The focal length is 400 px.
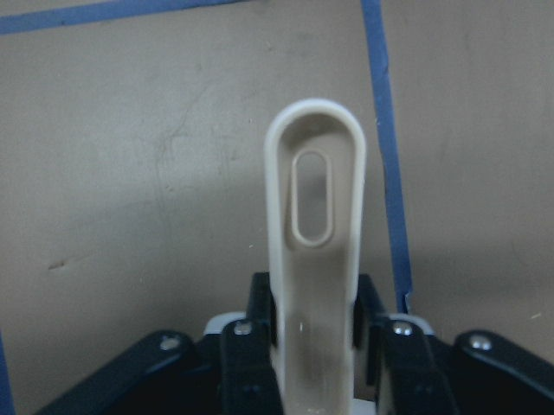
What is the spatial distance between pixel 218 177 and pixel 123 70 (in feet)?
0.28

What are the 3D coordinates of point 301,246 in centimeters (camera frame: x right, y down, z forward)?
(0.8, 1.6, 15.8)

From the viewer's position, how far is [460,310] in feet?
0.74

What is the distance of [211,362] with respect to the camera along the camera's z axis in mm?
107

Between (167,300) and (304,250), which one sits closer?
(304,250)

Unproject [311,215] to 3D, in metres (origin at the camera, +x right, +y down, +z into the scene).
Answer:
(0.017, 0.005, 0.224)

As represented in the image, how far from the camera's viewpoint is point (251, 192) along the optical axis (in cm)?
23.1

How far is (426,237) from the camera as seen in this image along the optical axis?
0.745ft

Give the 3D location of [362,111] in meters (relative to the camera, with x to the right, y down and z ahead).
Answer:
(0.047, -0.055, 0.230)

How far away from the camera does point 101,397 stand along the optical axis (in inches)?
3.31

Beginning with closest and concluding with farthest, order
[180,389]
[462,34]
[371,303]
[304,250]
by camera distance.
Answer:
1. [180,389]
2. [371,303]
3. [304,250]
4. [462,34]

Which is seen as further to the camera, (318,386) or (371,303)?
(318,386)

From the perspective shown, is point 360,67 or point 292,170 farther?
point 360,67

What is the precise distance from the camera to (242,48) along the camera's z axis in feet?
0.77

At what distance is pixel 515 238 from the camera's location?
22.5 centimetres

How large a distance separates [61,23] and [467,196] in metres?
0.26

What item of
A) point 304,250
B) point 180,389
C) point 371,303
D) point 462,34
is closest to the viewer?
point 180,389

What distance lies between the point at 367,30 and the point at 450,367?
0.621 feet

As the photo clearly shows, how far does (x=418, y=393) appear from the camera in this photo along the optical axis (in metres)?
0.08

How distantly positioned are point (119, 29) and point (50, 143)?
0.08 metres

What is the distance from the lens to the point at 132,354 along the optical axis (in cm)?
9.8

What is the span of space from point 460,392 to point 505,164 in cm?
16.2

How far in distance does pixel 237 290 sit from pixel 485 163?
15.8 centimetres
